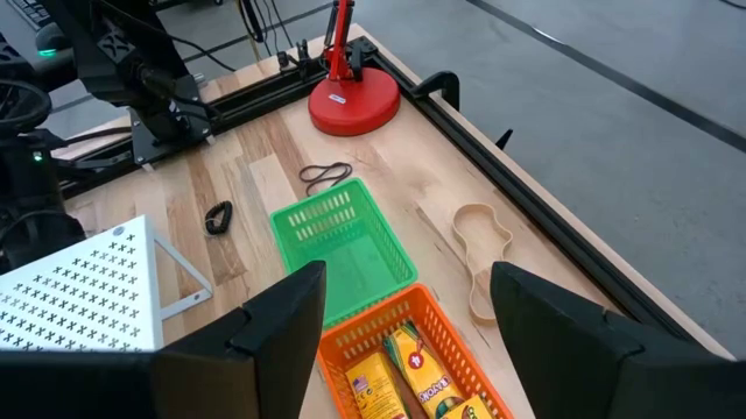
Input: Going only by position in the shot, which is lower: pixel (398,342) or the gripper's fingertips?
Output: pixel (398,342)
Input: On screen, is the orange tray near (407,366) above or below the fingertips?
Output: below
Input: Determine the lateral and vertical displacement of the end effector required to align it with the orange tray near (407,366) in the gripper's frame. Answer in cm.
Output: right 2.0 centimetres / down 19.3 centimetres
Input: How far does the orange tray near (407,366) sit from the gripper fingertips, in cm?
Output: 26.0 centimetres
